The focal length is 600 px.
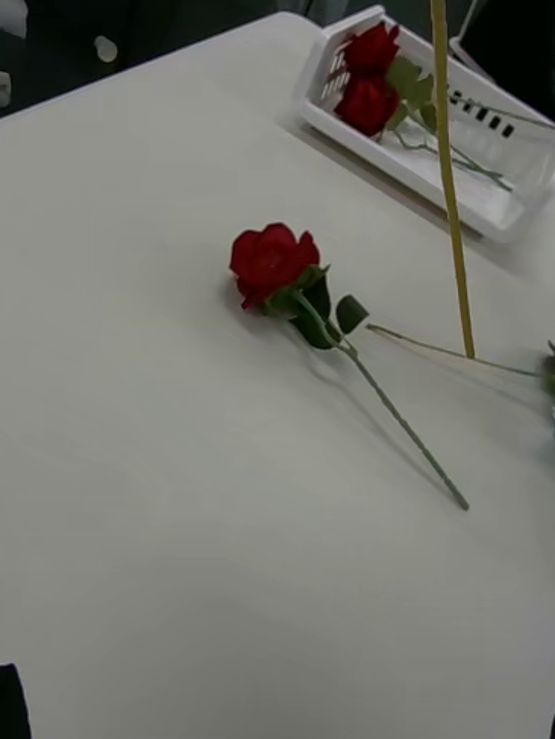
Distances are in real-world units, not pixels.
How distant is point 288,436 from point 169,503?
11.9cm

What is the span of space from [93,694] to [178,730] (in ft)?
0.168

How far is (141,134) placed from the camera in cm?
68.0

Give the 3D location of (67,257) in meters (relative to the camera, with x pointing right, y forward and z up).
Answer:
(-0.181, 0.520, 0.097)

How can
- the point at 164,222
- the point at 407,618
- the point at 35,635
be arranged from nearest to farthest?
1. the point at 35,635
2. the point at 407,618
3. the point at 164,222

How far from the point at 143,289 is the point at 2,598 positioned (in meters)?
0.282

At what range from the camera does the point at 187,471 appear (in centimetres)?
42.9

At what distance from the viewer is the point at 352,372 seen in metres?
0.560

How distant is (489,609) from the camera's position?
0.446 metres

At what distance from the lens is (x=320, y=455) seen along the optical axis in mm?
482

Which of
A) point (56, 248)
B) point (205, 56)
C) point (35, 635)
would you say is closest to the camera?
point (35, 635)

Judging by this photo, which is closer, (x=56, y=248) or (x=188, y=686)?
(x=188, y=686)

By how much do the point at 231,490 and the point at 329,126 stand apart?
567mm

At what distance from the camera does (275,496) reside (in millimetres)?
442

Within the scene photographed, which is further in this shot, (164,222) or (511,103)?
(511,103)

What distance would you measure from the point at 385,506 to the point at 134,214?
14.33 inches

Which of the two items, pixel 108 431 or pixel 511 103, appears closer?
pixel 108 431

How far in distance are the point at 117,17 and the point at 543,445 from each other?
8.647 ft

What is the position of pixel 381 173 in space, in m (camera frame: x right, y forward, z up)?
(0.146, 0.840, 0.275)

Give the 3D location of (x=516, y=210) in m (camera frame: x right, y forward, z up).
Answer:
(0.338, 0.836, 0.225)

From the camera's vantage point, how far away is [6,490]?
374 millimetres

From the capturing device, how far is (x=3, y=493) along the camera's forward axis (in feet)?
1.219

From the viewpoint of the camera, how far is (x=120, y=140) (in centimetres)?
65.9
